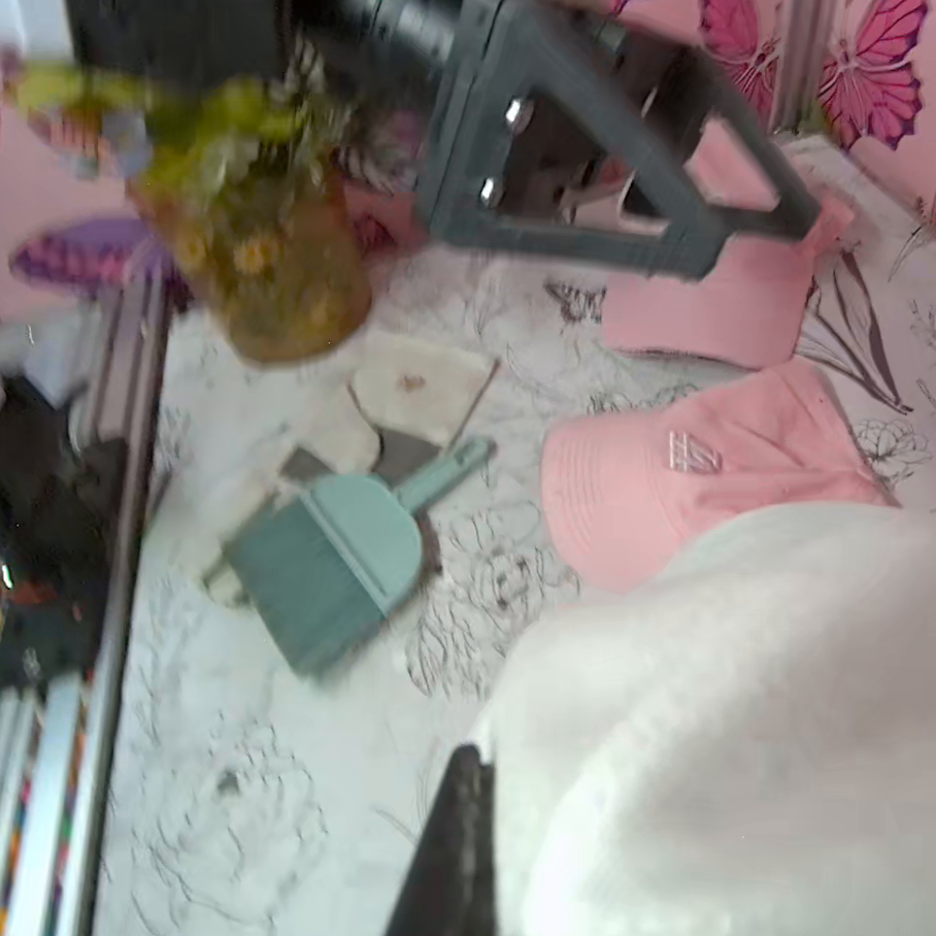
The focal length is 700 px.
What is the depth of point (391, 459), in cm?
53.9
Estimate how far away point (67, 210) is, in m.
0.681
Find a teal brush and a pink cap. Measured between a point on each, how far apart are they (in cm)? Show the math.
Teal brush: pixel (330, 559), depth: about 47.4 cm
Pink cap: pixel (645, 477), depth: about 44.7 cm
Gap in the image plane: about 21.7 cm
Depth gap = 47.4 - 44.7 = 2.7 cm
Total distance = sqrt(gap in the image plane^2 + depth gap^2) = sqrt(21.7^2 + 2.7^2) = 21.9 cm
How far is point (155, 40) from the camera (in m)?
0.243
